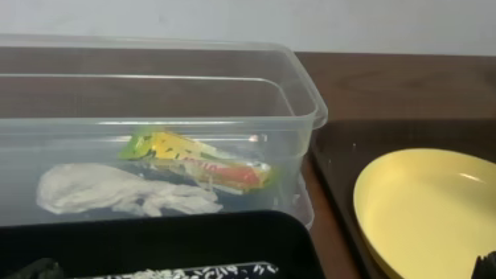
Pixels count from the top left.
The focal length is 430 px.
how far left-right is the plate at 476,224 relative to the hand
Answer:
Right: 17.1 centimeters
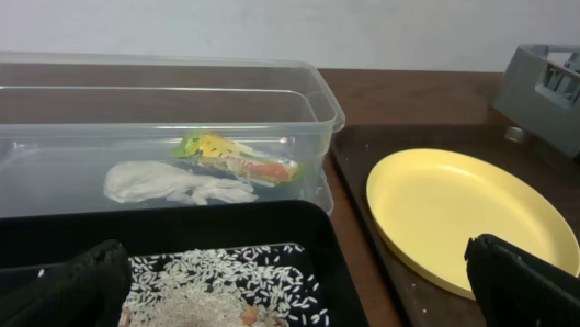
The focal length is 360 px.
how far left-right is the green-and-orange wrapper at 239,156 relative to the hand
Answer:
Left: 4.3 centimeters
